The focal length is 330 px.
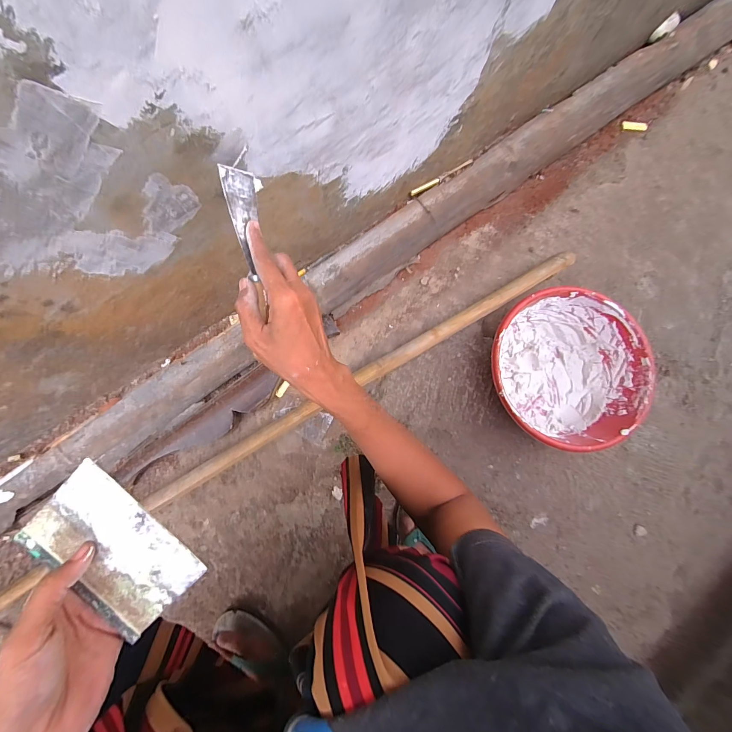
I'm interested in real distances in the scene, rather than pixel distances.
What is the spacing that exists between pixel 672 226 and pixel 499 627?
832mm

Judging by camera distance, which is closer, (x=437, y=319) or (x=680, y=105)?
(x=437, y=319)

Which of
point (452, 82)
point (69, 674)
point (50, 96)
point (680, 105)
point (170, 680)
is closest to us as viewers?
point (50, 96)

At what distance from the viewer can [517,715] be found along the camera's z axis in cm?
15.7

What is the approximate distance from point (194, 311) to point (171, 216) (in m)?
0.178

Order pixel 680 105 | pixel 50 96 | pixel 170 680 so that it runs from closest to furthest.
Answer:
pixel 50 96, pixel 170 680, pixel 680 105

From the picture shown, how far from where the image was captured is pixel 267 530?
0.559 m

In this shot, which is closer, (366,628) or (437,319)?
(366,628)

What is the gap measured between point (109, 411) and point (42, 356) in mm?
166

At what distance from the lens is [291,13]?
0.757 feet

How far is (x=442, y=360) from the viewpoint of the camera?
60.2 cm

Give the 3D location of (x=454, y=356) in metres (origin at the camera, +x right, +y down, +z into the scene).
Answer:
(0.164, -0.017, 0.603)

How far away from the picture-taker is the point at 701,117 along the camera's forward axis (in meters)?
0.691

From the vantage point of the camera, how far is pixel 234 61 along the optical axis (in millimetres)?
233

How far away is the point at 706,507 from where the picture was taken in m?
0.580

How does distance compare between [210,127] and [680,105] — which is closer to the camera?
[210,127]

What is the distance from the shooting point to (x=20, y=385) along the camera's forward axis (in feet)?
1.243

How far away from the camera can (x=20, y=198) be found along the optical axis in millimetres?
224

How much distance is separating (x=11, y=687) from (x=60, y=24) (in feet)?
1.223

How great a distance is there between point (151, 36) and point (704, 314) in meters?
0.914

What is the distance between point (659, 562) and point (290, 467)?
681mm

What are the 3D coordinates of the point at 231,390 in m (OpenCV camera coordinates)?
(-0.220, 0.039, 0.532)

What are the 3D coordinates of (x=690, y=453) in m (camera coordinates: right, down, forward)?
(0.593, 0.159, 0.595)
